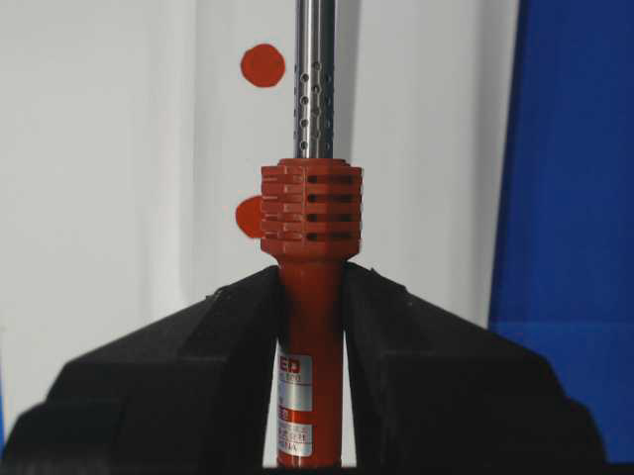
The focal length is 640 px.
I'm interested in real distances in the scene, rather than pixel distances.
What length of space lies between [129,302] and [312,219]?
0.16 meters

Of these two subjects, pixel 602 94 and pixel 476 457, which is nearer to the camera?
pixel 476 457

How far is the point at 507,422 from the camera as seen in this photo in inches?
2.91

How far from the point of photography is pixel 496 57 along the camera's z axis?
276 mm

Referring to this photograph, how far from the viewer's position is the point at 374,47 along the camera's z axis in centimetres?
26.9

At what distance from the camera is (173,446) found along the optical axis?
0.227ft

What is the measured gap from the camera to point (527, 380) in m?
0.08

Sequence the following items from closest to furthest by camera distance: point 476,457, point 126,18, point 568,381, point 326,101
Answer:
point 476,457
point 326,101
point 126,18
point 568,381

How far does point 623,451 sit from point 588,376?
50mm

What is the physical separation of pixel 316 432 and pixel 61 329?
0.17 metres

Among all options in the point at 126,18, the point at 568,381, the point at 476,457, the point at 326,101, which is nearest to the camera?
the point at 476,457

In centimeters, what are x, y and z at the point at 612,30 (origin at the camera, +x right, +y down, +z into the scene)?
(13.0, -9.4, 27.8)

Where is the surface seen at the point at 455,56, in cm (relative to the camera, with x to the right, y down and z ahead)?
(6.0, -8.1, 27.4)

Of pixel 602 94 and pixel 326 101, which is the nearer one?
pixel 326 101

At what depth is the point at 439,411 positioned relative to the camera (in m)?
0.07

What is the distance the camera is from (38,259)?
0.900ft

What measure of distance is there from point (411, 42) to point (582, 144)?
9.2 centimetres

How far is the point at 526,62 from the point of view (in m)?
0.28

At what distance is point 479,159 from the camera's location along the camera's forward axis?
0.942 feet

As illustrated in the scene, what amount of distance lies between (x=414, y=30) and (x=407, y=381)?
0.22m

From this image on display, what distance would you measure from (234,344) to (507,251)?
23.4 cm

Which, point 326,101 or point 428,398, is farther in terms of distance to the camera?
point 326,101

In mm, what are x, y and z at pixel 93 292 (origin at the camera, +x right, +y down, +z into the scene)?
(-96, 20, 281)
